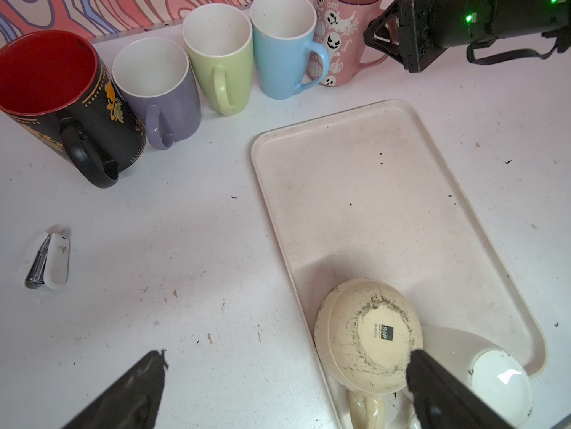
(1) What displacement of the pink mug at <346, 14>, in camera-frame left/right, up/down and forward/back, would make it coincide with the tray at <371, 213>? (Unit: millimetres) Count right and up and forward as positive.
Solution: 42, -231, 31
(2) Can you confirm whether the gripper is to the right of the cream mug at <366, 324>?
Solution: no
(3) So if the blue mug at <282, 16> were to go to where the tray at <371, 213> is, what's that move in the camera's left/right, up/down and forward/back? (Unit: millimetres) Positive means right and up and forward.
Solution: 122, -250, 4
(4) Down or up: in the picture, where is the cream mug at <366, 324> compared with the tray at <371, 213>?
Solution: down
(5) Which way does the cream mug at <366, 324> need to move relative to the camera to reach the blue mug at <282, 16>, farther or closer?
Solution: farther
